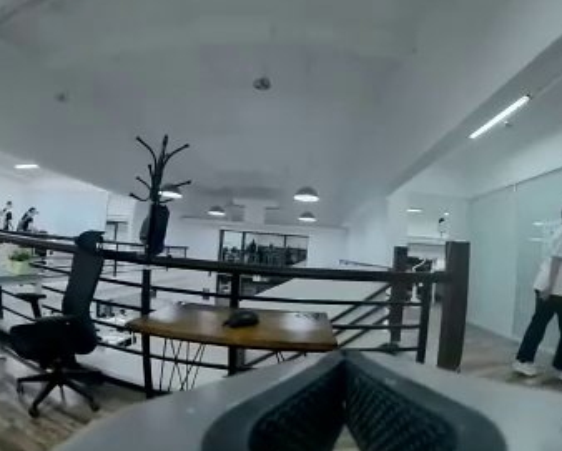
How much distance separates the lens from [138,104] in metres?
4.146

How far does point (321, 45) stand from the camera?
2665 mm

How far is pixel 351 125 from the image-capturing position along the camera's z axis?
424.9 centimetres

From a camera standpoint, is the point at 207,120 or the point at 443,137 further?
the point at 207,120

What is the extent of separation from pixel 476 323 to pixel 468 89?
4.126 metres

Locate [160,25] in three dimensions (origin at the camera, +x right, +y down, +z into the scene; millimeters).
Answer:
(-1562, -2371, 2551)

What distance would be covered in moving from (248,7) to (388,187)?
304.3cm

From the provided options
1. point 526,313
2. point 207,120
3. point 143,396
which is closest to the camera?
point 143,396

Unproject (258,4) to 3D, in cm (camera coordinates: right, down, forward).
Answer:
(-35.0, -235.2, 223.3)

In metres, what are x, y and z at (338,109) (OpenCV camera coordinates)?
(0.887, -1.937, 3.853)

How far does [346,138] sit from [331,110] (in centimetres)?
93.7

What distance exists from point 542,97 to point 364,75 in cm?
240.6

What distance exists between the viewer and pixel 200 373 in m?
1.770

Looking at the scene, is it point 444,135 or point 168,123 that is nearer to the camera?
point 444,135

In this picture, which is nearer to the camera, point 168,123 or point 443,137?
point 443,137

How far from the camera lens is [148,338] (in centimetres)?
136.7

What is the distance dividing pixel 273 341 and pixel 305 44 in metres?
3.194

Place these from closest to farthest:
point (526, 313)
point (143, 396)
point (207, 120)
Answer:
1. point (143, 396)
2. point (526, 313)
3. point (207, 120)

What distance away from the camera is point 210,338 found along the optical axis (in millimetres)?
1073

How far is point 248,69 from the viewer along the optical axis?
3.252m

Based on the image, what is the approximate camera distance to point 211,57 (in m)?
3.085

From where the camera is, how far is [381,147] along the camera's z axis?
3.564 metres

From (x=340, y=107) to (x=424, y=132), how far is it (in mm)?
2001
